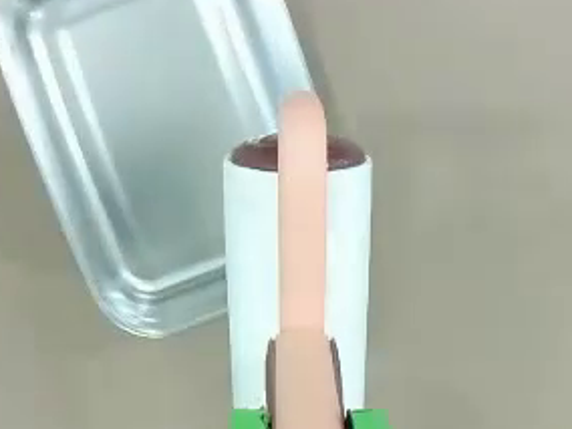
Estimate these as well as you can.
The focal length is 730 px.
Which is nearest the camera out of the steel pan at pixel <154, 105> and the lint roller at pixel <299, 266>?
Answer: The lint roller.
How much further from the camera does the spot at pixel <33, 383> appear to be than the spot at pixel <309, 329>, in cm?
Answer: 19.7 cm.
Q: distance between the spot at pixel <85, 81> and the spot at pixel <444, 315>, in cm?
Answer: 24.4 cm.
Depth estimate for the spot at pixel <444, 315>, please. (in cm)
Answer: 42.8 cm.
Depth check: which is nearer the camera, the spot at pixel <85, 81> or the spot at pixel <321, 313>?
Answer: The spot at pixel <321, 313>.
